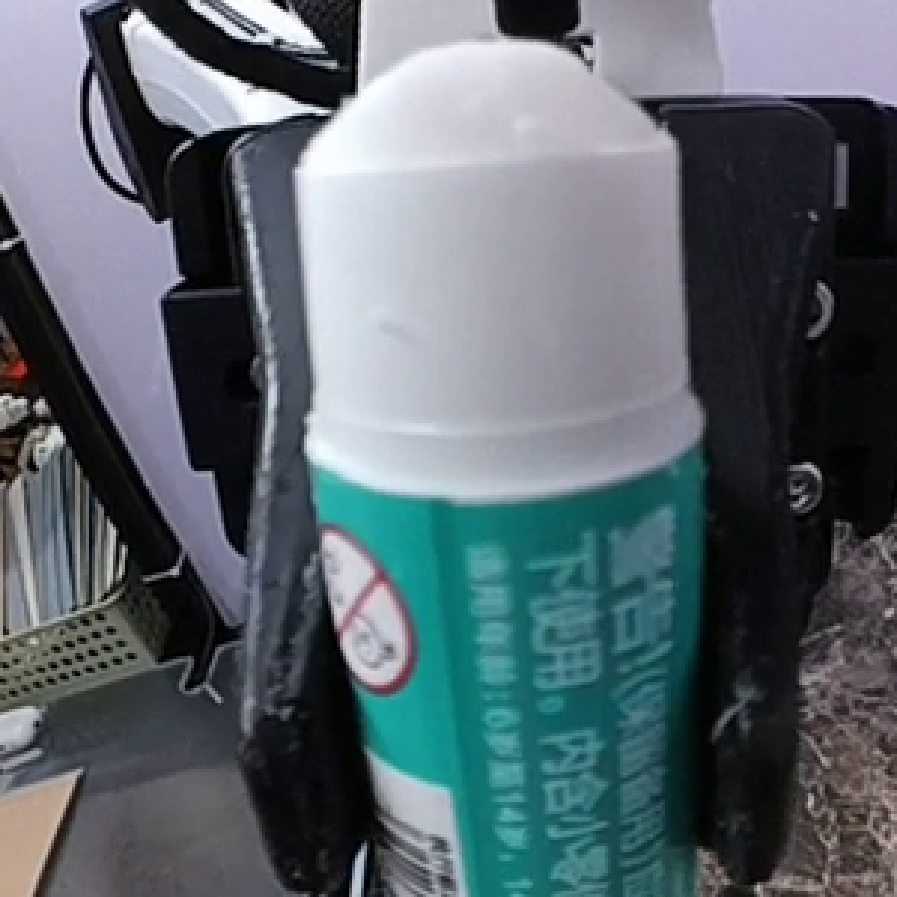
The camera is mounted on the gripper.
The physical width of the white domed cap @ (493, 201) comes out to 20mm.
Looking at the green basket @ (108, 642) and the glue stick @ (505, 412), the camera sits closer to the glue stick.
